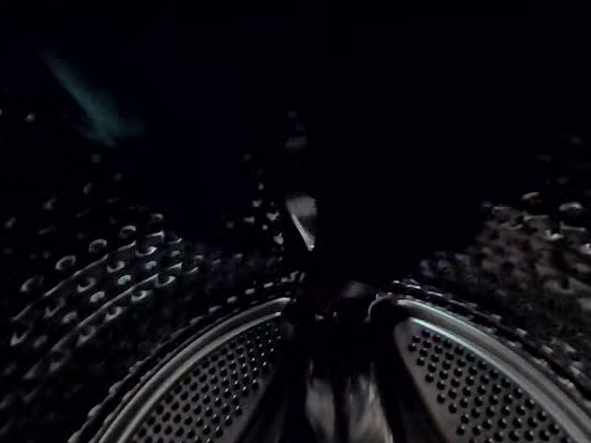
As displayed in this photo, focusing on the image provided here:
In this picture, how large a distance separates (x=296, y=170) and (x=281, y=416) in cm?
6.8

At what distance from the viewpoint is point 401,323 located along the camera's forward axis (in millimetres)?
96

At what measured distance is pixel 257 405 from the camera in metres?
0.084

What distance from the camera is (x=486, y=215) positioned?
72 millimetres

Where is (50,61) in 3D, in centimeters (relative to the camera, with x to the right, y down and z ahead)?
(-4.1, -2.7, 4.5)

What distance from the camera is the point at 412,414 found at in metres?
0.073

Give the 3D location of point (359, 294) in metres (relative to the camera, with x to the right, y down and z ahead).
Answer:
(0.018, 0.021, 0.087)

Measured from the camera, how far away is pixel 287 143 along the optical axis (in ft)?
0.192

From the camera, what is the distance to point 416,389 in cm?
8.5

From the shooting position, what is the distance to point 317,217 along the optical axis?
0.236 ft

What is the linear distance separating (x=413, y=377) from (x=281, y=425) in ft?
0.138

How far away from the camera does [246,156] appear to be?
0.063 meters

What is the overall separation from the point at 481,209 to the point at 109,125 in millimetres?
87

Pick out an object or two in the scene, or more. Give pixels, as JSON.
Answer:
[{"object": "dark perforated drum", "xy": [212, 377]}]
